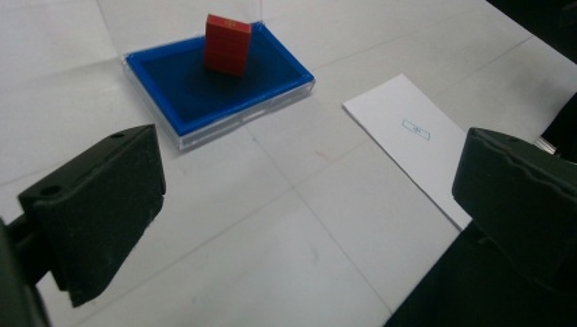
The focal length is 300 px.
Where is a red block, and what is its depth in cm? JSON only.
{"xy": [229, 33], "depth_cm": 21.2}
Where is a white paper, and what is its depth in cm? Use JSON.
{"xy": [415, 132], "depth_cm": 29.0}
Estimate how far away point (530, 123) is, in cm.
36.0
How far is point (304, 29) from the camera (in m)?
0.332
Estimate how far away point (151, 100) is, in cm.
21.3
